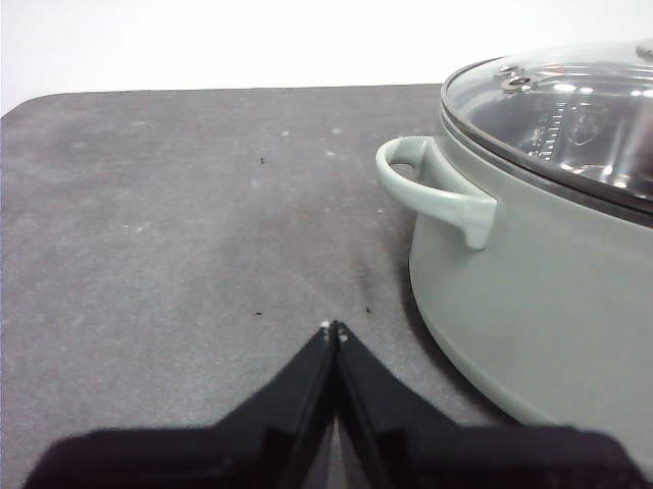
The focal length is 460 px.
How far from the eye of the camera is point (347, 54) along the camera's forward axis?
0.71 metres

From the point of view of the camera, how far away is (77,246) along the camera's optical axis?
0.37m

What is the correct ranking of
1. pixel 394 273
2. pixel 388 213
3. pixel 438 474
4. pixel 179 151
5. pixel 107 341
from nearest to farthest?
pixel 438 474, pixel 107 341, pixel 394 273, pixel 388 213, pixel 179 151

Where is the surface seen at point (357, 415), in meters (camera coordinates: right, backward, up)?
(0.004, -0.087, -0.032)

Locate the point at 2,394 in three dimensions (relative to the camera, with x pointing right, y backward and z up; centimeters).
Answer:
(-18.2, -25.4, -8.2)

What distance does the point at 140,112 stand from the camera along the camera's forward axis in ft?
2.07

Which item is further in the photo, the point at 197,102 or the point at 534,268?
the point at 197,102

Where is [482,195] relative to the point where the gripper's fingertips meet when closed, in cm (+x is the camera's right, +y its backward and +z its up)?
(6.2, -6.0, 4.8)

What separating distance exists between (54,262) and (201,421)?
0.640 feet

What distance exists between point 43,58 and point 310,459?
0.77m

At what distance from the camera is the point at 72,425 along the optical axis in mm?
241

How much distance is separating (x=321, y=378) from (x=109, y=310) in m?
0.26

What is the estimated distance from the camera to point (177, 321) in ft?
1.00

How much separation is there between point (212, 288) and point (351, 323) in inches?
4.10

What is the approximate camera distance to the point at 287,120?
1.999 feet

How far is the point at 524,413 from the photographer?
215 millimetres

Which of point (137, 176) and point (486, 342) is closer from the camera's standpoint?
point (486, 342)

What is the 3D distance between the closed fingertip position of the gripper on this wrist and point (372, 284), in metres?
0.21

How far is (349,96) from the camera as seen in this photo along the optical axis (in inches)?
26.99

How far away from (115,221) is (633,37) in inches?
32.18

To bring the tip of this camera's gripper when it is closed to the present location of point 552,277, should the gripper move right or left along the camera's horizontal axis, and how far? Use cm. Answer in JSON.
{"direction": "right", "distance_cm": 8.5}

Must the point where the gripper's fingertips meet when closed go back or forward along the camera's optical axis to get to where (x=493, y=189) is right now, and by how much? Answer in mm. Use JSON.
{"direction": "forward", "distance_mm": 57}

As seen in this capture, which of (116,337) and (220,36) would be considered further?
(220,36)

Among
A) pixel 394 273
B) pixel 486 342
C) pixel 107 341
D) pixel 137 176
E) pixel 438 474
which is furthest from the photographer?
pixel 137 176

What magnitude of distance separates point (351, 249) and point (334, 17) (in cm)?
45.7

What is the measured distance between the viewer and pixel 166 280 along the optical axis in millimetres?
339

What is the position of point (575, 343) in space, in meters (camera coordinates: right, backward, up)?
(0.095, -0.183, -0.039)
